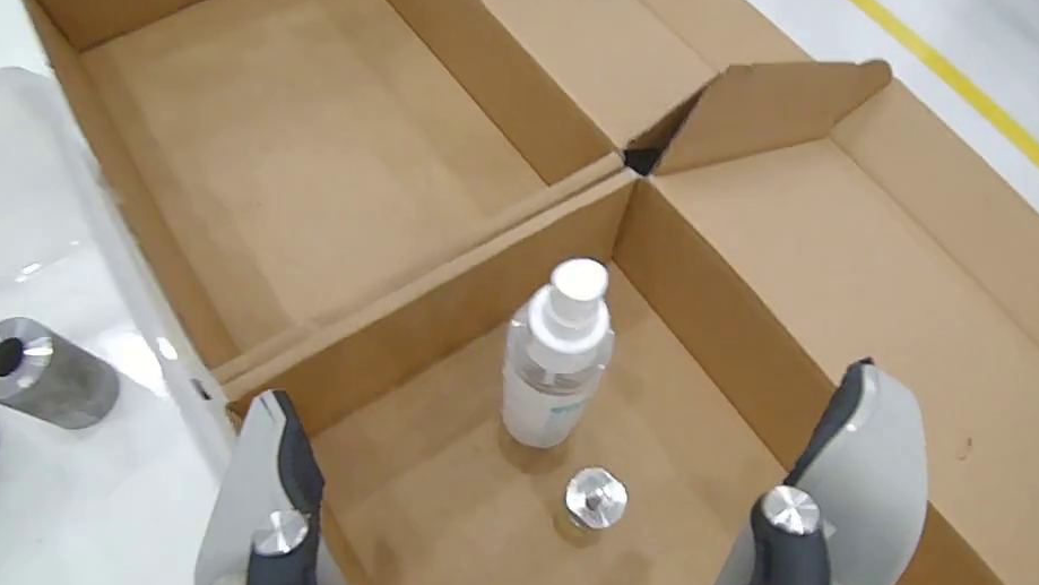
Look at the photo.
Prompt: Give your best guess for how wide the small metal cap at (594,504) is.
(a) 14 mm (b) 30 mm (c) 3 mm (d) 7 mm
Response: (b) 30 mm

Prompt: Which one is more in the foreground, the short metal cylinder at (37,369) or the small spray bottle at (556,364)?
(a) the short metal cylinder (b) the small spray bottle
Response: (b) the small spray bottle

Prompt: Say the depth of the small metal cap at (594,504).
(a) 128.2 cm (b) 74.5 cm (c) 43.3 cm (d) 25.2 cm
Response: (d) 25.2 cm

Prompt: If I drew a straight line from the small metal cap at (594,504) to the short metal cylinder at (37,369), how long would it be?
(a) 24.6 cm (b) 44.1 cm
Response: (a) 24.6 cm

